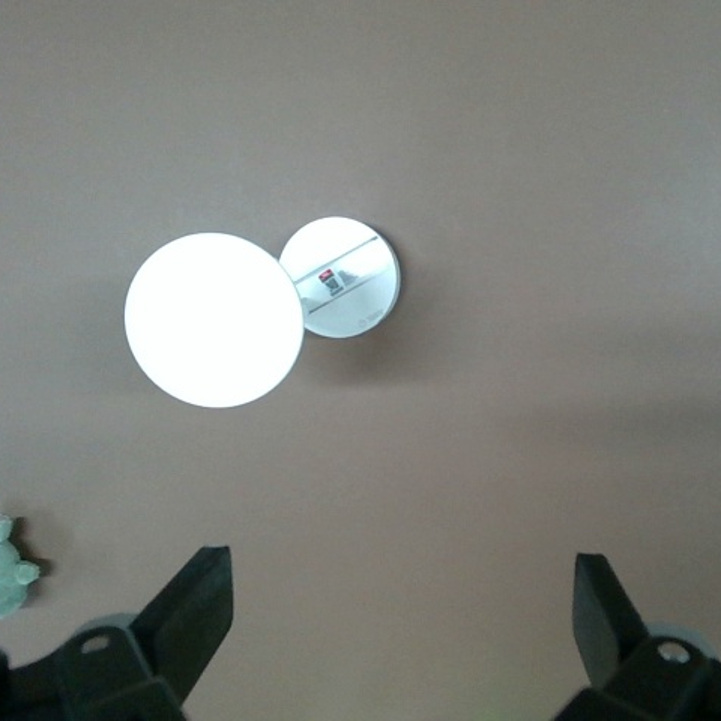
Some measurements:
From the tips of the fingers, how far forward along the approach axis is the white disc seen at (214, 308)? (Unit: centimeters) 23.4 centimeters.
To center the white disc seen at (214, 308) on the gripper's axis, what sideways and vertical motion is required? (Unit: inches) 5.6 inches to the left / 3.2 inches up.
